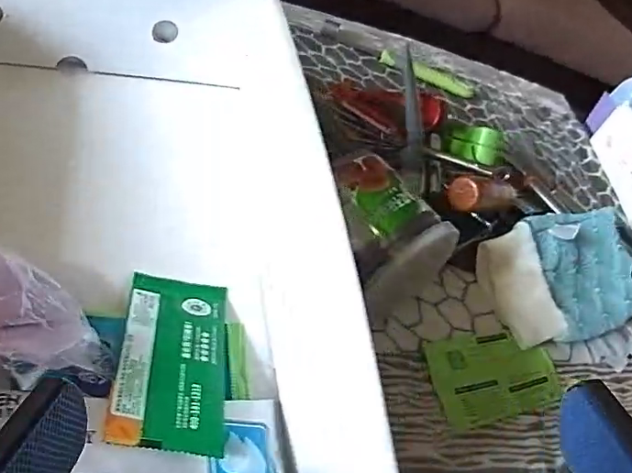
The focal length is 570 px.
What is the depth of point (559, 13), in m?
1.314
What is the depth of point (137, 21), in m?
0.414
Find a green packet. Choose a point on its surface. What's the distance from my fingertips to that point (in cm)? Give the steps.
Where the fingertips would meet: pixel (319, 367), depth ≈ 13.1 cm
Green packet: pixel (169, 392), depth ≈ 26.6 cm
Ahead = object depth − fingertip depth = 26.6 − 13.1 = 13.5 cm
Right of the fingertips ≈ -7.5 cm
Down from the fingertips ≈ 5.1 cm
Distance = √(ahead² + right² + down²) = √(13.5² + (-7.5)² + 5.1²) = 16.3 cm
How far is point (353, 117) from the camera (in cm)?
45.0
